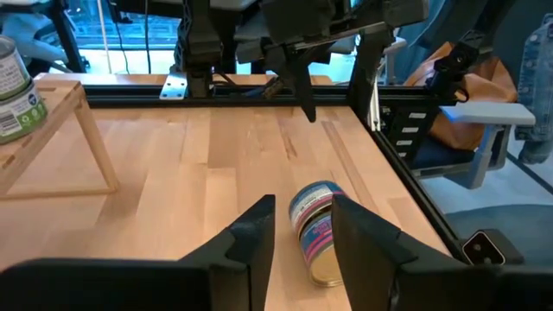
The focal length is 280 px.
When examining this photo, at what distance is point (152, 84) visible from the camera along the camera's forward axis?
0.66m

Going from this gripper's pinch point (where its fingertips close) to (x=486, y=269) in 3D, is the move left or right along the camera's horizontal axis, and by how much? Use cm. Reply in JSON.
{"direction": "right", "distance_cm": 1.8}

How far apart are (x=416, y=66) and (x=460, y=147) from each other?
0.58 m

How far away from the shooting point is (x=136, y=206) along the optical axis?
39.1 centimetres

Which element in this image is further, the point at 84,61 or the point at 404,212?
the point at 84,61

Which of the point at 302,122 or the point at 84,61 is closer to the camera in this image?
the point at 302,122

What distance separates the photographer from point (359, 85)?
63.3 centimetres

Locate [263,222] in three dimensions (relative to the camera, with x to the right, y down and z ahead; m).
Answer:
(-0.005, 0.018, 0.079)

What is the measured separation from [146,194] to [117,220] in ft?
0.17

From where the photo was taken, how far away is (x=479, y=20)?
0.57 m

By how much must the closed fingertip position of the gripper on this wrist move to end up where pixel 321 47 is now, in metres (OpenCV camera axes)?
(0.034, -0.133, 0.175)

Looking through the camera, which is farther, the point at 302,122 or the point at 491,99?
the point at 491,99

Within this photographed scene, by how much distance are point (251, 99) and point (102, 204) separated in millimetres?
362

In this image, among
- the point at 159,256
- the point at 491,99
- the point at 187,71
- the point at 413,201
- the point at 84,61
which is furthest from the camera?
the point at 84,61

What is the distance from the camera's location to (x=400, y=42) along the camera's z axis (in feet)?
4.22

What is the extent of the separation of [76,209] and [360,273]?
426 millimetres

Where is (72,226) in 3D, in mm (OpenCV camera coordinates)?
(-267, 88, 356)

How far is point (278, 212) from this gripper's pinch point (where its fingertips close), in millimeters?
298

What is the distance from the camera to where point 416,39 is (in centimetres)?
135.5

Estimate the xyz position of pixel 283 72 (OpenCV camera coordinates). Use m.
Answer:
(0.005, -0.089, 0.291)

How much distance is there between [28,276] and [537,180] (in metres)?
2.30

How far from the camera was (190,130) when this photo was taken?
1.780 feet

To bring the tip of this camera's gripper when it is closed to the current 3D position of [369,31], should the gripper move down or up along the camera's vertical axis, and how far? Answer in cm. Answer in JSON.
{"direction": "up", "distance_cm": 13.1}

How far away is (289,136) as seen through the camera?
21.77 inches

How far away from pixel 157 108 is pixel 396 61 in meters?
1.33

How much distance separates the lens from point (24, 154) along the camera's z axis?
8.84 inches

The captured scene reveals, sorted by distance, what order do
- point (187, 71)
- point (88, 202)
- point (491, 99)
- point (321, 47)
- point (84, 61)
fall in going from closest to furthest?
1. point (321, 47)
2. point (88, 202)
3. point (187, 71)
4. point (491, 99)
5. point (84, 61)
